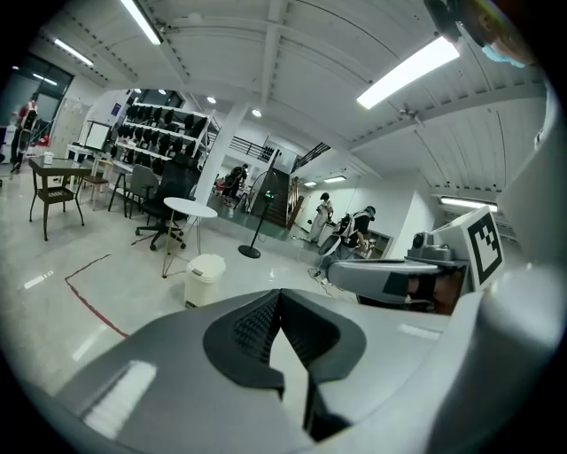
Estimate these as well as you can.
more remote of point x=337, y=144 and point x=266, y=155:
point x=266, y=155
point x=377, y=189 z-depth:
2.9 meters
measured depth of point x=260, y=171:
7.7 meters
